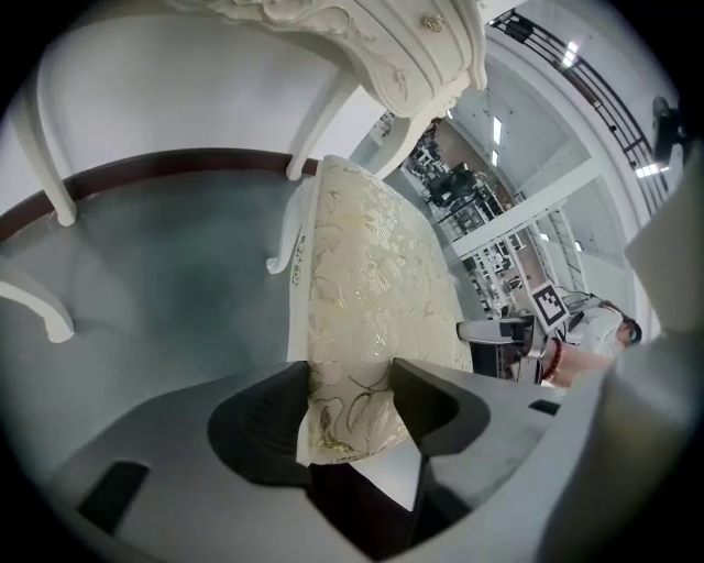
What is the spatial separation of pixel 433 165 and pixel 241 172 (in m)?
4.901

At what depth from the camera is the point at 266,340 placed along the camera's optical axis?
45.9 centimetres

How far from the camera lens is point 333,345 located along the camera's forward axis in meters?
0.088

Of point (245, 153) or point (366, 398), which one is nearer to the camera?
point (366, 398)

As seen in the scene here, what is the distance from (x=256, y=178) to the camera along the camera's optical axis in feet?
2.076

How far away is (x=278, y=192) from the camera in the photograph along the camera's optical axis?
68.6cm

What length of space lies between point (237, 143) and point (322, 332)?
81.8cm

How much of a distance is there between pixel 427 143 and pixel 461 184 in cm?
270.9

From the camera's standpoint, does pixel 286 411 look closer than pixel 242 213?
Yes

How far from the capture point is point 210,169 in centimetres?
49.1

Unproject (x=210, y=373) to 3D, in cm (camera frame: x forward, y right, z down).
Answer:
(33.0, -36.8, 24.5)

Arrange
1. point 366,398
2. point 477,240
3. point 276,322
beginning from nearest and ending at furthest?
1. point 366,398
2. point 276,322
3. point 477,240

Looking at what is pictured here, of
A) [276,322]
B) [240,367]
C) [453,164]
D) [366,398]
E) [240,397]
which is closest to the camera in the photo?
[240,397]

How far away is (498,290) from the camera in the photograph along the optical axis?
2307mm

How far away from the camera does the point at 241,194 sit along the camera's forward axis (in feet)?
1.848

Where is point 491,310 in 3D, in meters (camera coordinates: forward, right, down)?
(2.161, 2.250, 0.472)

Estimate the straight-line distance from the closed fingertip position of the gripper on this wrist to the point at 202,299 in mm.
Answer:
507

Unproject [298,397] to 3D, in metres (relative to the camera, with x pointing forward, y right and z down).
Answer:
(0.073, -0.026, 0.060)

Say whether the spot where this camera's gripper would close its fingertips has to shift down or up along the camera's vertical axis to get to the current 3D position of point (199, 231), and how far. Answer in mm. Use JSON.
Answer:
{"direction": "up", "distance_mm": 218}

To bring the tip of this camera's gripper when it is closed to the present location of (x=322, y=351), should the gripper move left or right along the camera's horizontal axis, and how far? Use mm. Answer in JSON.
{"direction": "left", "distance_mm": 23}

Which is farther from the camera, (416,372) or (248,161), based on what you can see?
(248,161)

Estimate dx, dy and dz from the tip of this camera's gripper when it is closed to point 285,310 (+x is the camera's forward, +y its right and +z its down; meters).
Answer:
(0.419, -0.222, 0.045)

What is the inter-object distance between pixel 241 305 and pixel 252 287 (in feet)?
0.222

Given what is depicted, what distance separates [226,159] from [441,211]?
305.6cm

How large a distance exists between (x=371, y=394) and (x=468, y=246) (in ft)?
8.296

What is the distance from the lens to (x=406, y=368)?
0.078 meters

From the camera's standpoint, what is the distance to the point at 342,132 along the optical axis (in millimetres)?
681
